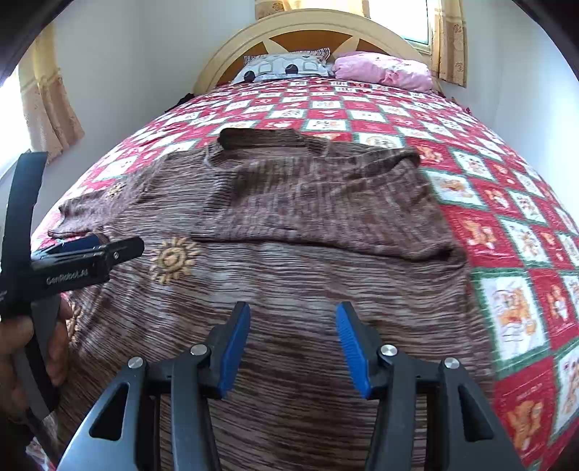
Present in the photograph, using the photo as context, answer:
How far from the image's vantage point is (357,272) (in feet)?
0.47

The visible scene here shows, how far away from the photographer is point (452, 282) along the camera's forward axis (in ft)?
0.39

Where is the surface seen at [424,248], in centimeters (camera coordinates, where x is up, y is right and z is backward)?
(0.0, 9.8, -14.3)

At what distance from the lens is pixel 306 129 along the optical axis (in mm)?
352

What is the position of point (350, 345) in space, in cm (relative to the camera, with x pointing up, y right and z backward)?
(-4.1, 2.4, -8.5)

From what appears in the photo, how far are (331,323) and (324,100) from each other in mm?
621

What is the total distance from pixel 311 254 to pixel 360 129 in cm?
30.8

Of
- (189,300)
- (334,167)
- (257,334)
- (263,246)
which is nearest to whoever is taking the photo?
(257,334)

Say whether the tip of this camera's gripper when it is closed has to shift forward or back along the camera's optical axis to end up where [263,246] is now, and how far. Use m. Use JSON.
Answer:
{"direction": "forward", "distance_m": 0.043}

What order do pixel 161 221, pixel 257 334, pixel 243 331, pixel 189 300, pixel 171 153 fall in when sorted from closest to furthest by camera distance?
pixel 243 331 < pixel 257 334 < pixel 189 300 < pixel 161 221 < pixel 171 153

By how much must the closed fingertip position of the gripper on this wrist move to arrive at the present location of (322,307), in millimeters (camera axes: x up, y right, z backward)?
(1, 17, -1)

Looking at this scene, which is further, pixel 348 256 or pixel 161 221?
pixel 161 221

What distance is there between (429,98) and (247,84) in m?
0.98

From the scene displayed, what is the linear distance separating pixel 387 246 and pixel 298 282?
69mm

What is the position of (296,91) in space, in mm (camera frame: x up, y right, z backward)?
(576, 17, -668)

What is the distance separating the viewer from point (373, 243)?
0.514 ft

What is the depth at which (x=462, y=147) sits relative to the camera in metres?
0.32

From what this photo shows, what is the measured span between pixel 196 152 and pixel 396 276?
0.33 meters

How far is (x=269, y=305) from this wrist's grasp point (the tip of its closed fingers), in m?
0.02

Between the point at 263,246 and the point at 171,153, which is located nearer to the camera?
the point at 263,246

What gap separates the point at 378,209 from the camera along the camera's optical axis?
0.18 meters

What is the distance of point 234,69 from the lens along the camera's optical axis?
121.9 cm

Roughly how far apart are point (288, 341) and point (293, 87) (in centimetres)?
95.5

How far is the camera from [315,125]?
37.5cm

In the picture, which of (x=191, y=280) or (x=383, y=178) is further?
(x=383, y=178)

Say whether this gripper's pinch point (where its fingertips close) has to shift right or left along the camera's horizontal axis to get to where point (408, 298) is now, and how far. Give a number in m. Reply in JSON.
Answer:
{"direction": "right", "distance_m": 0.072}

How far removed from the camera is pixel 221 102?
70.0 cm
